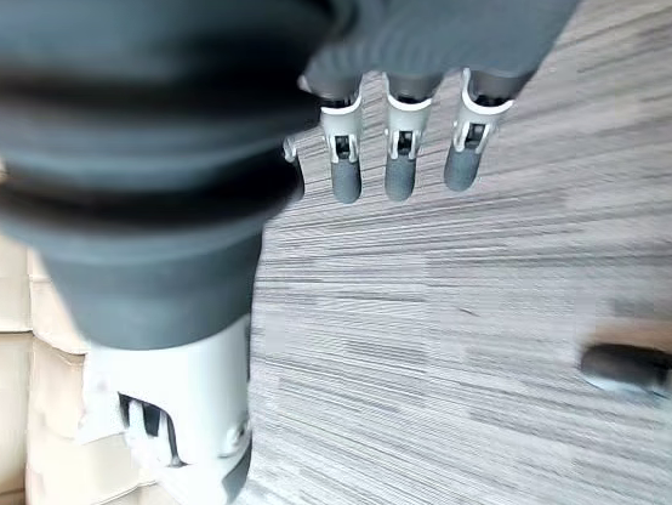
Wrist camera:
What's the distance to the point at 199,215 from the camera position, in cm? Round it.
Around 5 centimetres.
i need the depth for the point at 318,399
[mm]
Around 886 millimetres.
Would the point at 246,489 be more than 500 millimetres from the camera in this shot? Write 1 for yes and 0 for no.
1
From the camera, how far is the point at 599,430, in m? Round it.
Around 0.54 metres.
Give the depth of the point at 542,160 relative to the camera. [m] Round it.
Around 0.60 metres.
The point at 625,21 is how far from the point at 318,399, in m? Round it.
Around 0.86 metres.
